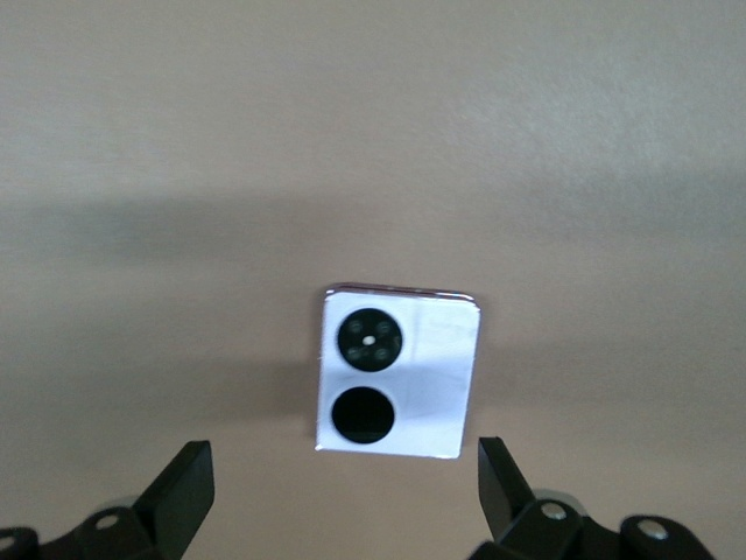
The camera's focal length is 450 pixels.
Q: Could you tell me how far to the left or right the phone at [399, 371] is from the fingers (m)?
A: Right by 0.022 meters
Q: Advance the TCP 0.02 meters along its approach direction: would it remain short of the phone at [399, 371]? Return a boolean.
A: True
